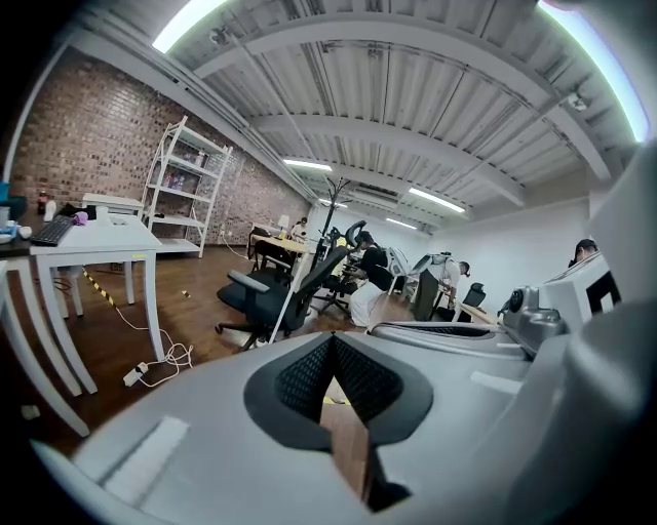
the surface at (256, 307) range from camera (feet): 2.9
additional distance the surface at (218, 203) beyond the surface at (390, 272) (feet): 3.0
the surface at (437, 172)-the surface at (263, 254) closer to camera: surface at (263, 254)
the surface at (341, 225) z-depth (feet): 18.4
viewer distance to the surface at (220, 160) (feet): 7.9
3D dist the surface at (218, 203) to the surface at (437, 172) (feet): 15.3
